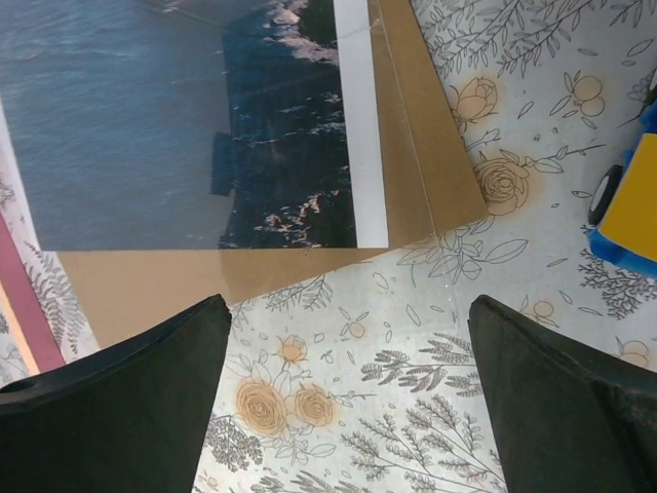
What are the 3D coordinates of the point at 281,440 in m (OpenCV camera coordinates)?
(-0.031, 0.128, 0.294)

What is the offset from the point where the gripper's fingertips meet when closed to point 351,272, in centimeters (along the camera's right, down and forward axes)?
(0.6, -0.6, 9.3)

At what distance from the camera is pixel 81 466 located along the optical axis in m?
0.071

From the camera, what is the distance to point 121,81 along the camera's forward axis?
275 millimetres

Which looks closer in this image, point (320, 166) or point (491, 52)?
point (491, 52)

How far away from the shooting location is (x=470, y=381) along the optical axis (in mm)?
226

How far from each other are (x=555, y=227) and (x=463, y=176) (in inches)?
1.83

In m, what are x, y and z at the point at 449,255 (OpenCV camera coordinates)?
(0.059, 0.004, 0.216)

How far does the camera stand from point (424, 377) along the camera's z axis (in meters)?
0.237

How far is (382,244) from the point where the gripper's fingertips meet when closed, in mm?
82

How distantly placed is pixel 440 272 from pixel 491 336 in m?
0.096

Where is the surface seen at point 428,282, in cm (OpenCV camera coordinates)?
(5.1, 1.9, 22.4)

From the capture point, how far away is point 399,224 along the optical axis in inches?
8.60

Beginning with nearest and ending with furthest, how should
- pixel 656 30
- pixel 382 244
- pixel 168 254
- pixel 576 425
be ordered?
pixel 576 425, pixel 656 30, pixel 382 244, pixel 168 254

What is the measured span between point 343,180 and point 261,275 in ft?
0.259

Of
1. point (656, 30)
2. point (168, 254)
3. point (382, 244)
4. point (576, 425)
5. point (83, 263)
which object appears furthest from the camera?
point (83, 263)

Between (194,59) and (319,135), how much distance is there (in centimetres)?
8.7

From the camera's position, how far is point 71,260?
33.8cm

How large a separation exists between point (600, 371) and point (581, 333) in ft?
0.445

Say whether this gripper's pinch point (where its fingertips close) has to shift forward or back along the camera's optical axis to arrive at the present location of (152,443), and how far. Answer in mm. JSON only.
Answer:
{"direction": "back", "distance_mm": 54}

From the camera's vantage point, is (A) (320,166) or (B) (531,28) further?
(A) (320,166)

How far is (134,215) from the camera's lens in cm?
29.7

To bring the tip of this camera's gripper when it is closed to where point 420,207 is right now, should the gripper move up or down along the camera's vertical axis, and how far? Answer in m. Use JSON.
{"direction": "up", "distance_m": 0.038}

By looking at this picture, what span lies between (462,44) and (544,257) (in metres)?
0.101

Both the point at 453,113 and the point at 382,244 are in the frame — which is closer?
the point at 453,113

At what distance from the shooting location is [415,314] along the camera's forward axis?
231 millimetres

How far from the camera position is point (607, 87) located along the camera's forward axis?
17.2 cm
